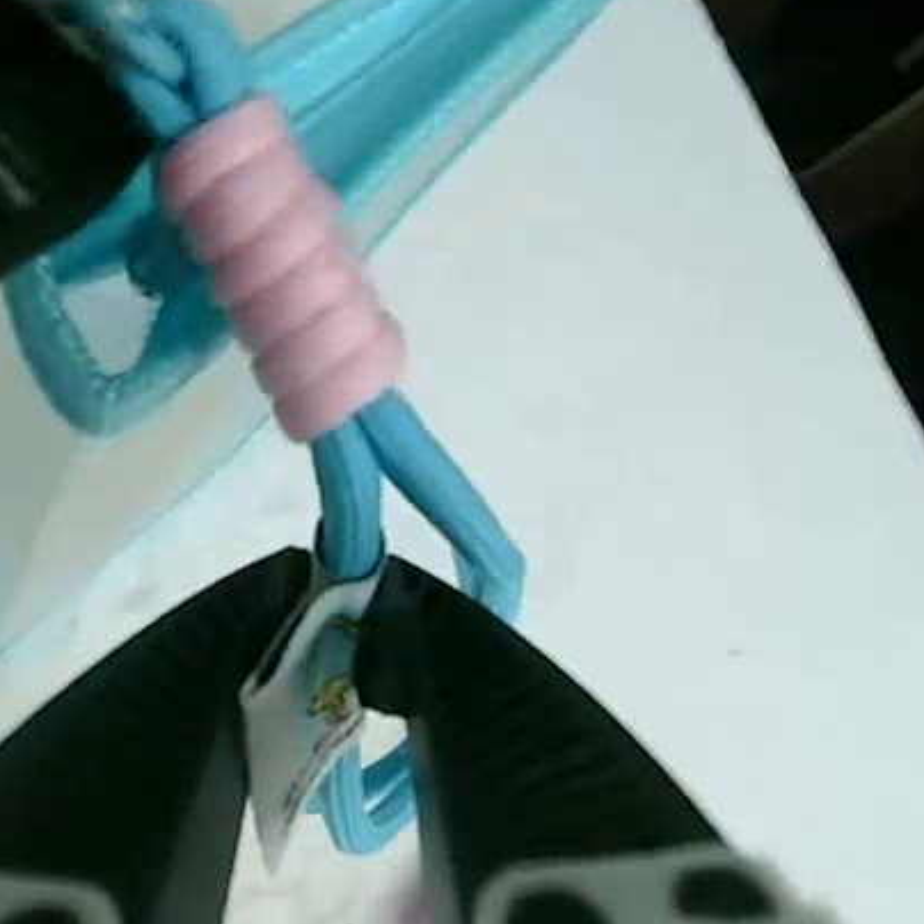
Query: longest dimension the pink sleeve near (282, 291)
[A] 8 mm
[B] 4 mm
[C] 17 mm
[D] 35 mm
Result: [D]
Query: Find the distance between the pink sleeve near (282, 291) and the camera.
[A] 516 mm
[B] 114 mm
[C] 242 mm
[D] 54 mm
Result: [B]
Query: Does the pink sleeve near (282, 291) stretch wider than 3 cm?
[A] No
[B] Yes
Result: [A]
